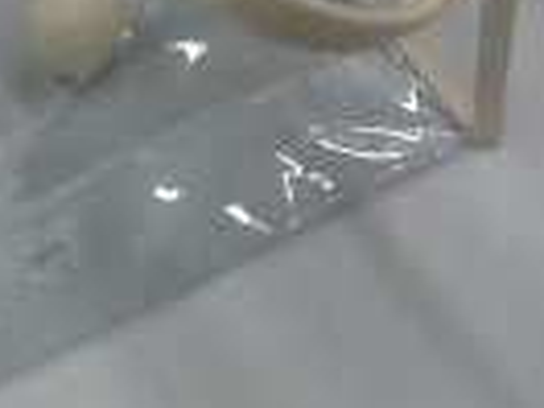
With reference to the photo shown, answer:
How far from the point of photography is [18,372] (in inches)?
10.69

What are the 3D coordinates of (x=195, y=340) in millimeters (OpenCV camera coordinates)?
(-24, 43, 278)

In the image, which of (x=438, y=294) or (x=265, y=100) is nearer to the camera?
(x=438, y=294)

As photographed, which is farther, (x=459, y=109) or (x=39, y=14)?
(x=39, y=14)

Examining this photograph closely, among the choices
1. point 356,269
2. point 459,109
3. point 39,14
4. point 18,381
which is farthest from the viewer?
point 39,14

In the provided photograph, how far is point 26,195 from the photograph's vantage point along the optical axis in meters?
0.308

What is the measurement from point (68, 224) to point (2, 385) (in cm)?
6.0

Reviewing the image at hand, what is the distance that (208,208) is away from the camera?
30.7 cm

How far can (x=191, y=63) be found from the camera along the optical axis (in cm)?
34.6

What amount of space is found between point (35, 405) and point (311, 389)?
0.083 meters

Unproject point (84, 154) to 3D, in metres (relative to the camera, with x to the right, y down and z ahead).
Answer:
(-0.067, -0.017, 0.319)

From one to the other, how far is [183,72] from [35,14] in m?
0.068

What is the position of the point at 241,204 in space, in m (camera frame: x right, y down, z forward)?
(-0.011, 0.000, 0.308)

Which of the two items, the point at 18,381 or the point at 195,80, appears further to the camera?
the point at 195,80

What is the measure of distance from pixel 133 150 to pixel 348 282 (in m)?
0.092

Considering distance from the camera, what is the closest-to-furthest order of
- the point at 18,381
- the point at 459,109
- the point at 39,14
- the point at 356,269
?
the point at 18,381 → the point at 356,269 → the point at 459,109 → the point at 39,14

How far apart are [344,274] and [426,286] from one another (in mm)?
27

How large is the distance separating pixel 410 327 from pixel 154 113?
12.3cm

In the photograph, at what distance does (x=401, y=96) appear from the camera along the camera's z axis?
336 mm

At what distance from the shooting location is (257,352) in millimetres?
276

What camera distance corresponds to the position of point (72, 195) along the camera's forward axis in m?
0.308

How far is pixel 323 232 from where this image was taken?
301 millimetres

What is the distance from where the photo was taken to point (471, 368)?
10.76 inches
